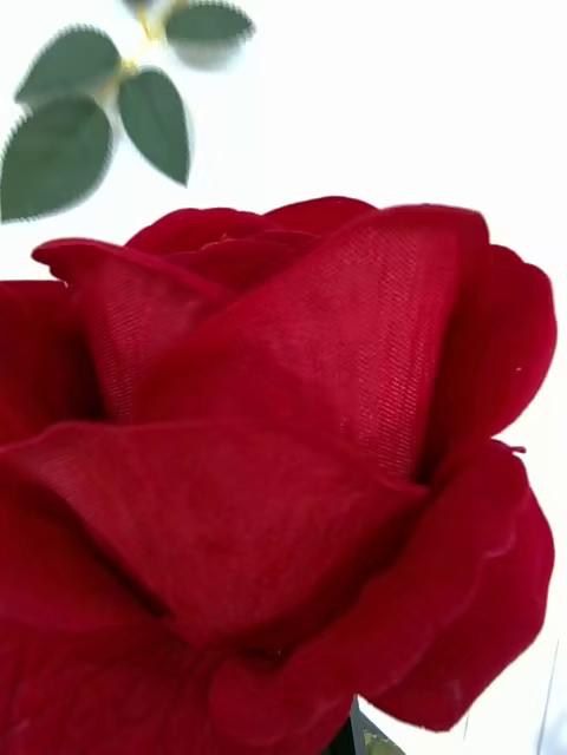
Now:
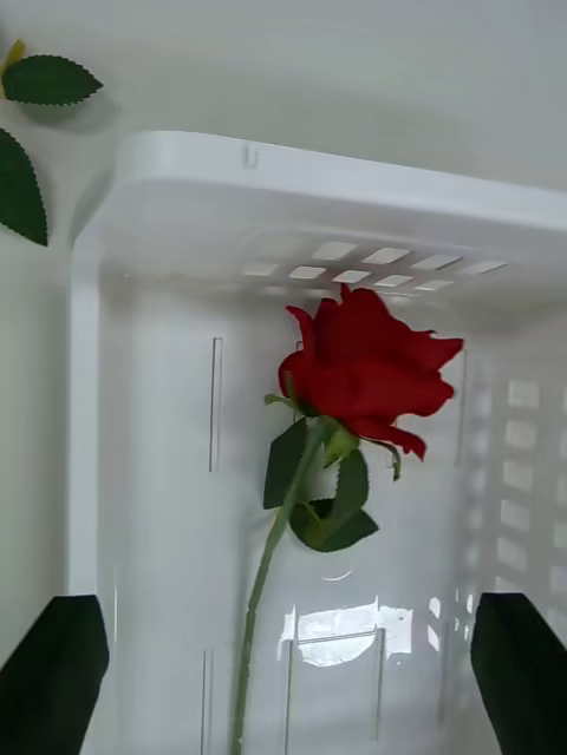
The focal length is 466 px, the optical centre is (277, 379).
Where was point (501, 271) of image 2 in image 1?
out of view
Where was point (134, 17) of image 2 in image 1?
out of view
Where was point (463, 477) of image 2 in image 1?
out of view
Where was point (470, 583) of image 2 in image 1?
out of view
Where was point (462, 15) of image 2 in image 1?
out of view
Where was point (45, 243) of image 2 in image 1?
[185, 182]
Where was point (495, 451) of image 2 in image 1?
out of view
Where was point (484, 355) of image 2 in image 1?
out of view
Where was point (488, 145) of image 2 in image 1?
out of view
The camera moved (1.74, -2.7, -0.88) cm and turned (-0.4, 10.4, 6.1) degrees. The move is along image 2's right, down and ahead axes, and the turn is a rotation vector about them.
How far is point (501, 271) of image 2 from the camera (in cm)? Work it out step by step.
Match in image 1: out of view, so can't triangulate
Depth by eye ≈ 22.1 cm
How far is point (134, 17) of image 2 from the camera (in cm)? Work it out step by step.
Match in image 1: out of view, so can't triangulate
Depth by eye ≈ 23.9 cm
